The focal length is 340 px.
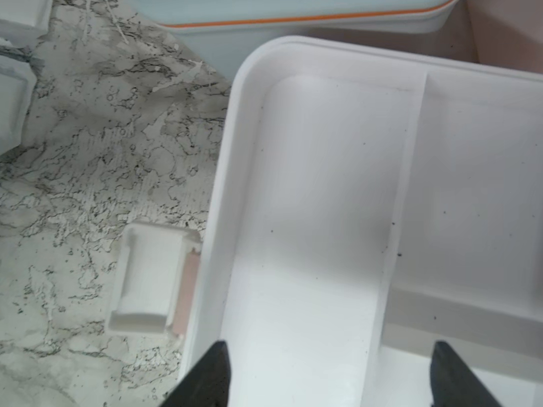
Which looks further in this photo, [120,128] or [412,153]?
[120,128]

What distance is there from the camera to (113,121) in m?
0.319

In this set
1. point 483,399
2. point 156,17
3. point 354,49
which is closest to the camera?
point 483,399

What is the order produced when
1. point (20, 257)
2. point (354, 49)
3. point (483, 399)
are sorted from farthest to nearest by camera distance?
point (20, 257), point (354, 49), point (483, 399)

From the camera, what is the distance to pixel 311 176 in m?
0.160

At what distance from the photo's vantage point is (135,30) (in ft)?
1.035

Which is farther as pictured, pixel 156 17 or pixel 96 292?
pixel 96 292

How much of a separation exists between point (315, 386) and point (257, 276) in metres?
0.055

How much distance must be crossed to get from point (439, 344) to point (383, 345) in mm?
38

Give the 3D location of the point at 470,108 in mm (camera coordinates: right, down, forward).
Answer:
(91, -41, 137)

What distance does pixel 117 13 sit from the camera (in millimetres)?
321

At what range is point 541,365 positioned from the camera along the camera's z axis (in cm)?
12.3

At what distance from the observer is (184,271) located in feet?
0.531

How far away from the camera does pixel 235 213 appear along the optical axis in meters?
0.158

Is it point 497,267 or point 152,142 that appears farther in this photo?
point 152,142

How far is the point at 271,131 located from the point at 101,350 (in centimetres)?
25.3

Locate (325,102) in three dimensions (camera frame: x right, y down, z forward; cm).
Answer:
(2.6, -4.6, 15.7)

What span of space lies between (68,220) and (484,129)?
333 mm

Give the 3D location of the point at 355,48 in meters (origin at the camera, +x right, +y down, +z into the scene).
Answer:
(0.034, -0.059, 0.129)

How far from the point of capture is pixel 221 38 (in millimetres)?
164

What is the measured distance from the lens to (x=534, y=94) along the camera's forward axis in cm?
11.7

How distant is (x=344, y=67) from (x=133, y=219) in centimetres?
23.6

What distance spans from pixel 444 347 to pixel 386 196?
0.071 m
